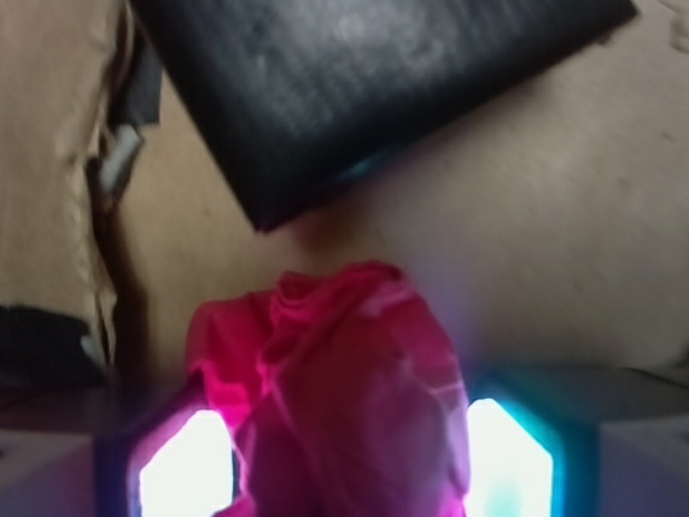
Please tell me the depth of the black square wallet located at (371, 71) as seen from the camera. Use cm.
Answer: 4.0 cm, roughly.
What's the distance between point (270, 288) and the black square wallet located at (371, 71), in cm?
Answer: Close to 4.1 cm.
What's the depth of point (438, 163) in this frame, in cm?
Answer: It's 6.3 cm away.
Distance, point (479, 166) to point (438, 163), in cm?
Answer: 0.6 cm or so.
Say whether point (104, 336) is located less than 4 cm from the camera that shot this.
Answer: no
